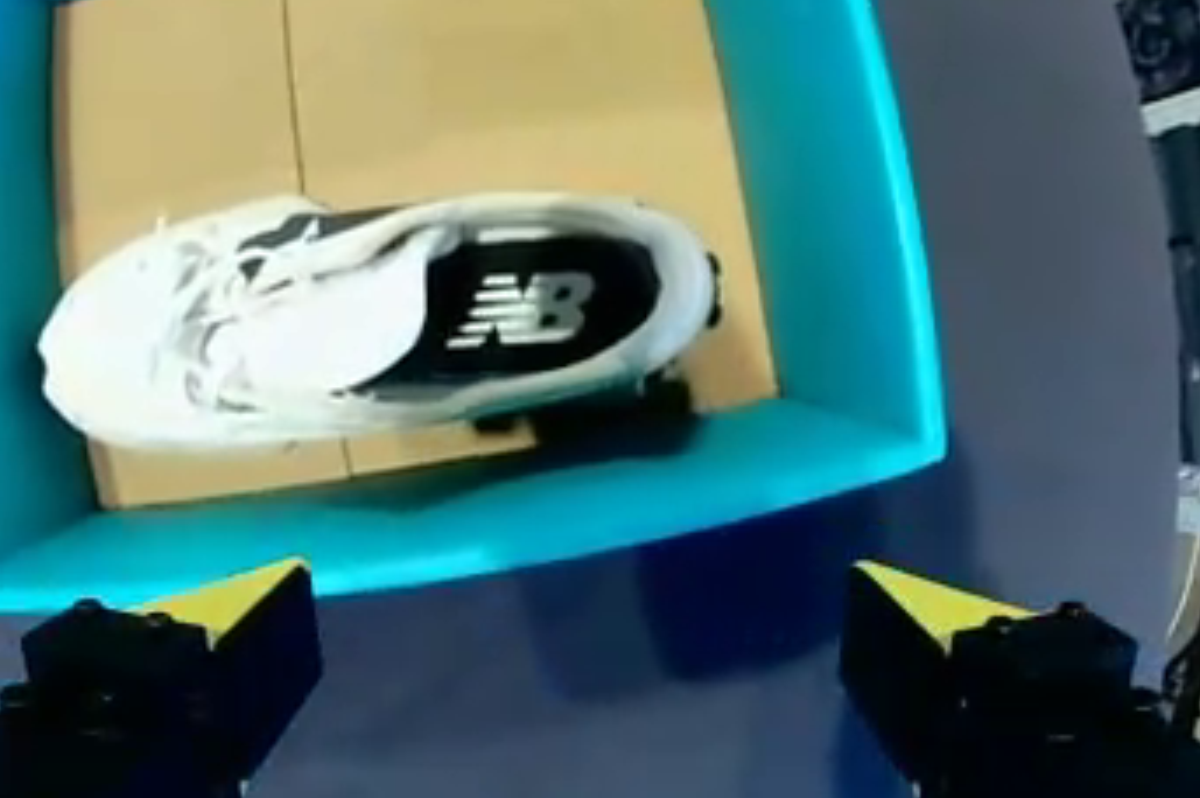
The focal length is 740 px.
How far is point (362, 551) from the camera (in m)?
0.215
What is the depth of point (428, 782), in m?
0.336
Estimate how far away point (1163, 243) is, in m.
0.395
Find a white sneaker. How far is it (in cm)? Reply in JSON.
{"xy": [379, 313], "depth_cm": 22.0}
